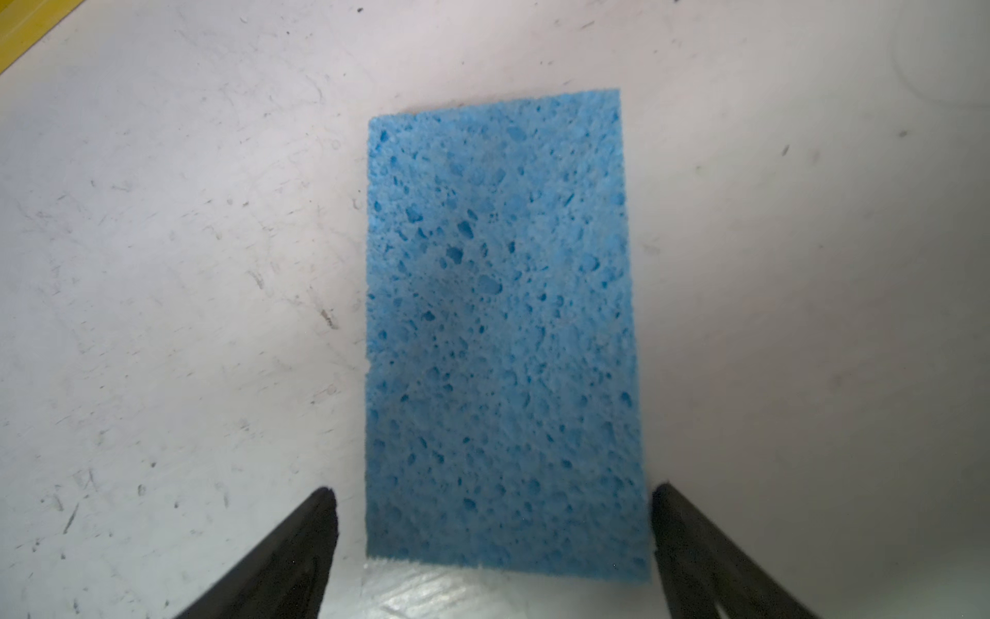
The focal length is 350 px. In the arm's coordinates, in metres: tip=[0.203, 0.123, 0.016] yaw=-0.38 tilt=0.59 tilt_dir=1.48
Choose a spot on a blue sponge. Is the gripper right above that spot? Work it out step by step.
Blue sponge: pixel (507, 448)
Going straight down, the gripper lands at: (490, 503)
Error right in the image ≈ 0.005 m
Error up in the image ≈ 0.015 m
Image right, in the arm's axes = (cos(yaw), sin(yaw)) = (cos(-0.38), sin(-0.38)) = (0.929, -0.371)
Image up, in the arm's axes = (-sin(yaw), cos(yaw)) = (0.371, 0.929)
Move = error right * image right + error up * image up = 0.005 * (0.929, -0.371) + 0.015 * (0.371, 0.929) = (0.010, 0.012) m
Goal = tip + move = (0.203, 0.123) + (0.010, 0.012) = (0.213, 0.135) m
Length of the move = sqrt(0.010^2 + 0.012^2) = 0.016 m
Lined up (within 0.02 m)? 0.016 < 0.02, so yes
